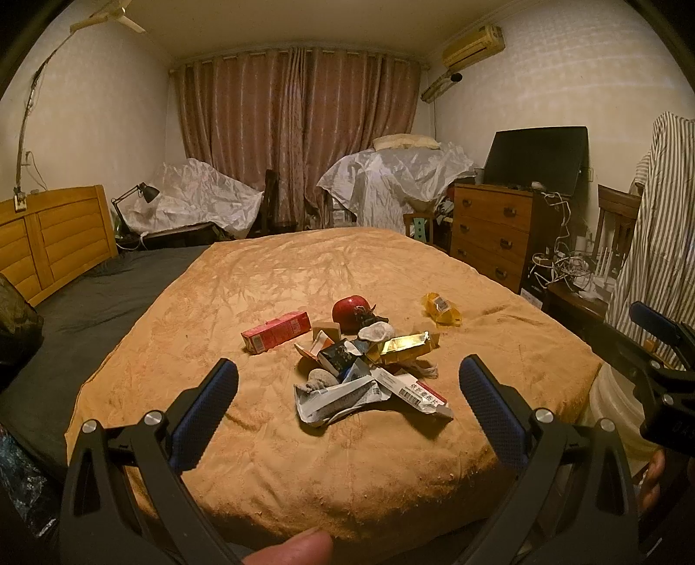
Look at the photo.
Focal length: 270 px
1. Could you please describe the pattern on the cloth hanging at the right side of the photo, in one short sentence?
The hanging cloth has light and dark stripes.
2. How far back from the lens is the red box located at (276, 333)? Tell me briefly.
Roughly 48 cm from the viewpoint.
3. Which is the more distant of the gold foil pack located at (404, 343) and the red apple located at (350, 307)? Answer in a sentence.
It's the red apple.
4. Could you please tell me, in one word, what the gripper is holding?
Nothing
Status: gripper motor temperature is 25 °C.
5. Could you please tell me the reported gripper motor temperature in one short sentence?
The gripper motor temperature is 25 °C.
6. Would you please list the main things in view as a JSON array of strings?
["bed", "orange bedspread", "pile of wrappers and small items", "red box", "curtains", "television", "chest of drawers", "desk lamp", "air conditioner", "wooden headboard"]
